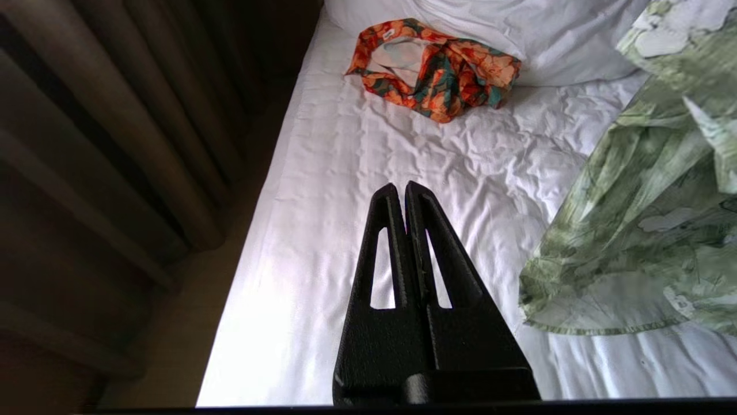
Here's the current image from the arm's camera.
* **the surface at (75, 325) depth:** 1.041 meters.
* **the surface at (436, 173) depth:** 0.805 meters.
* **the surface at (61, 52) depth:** 0.882 meters.
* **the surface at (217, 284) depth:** 1.361 meters.
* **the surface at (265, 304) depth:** 0.656 meters.
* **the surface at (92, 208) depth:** 1.021 meters.
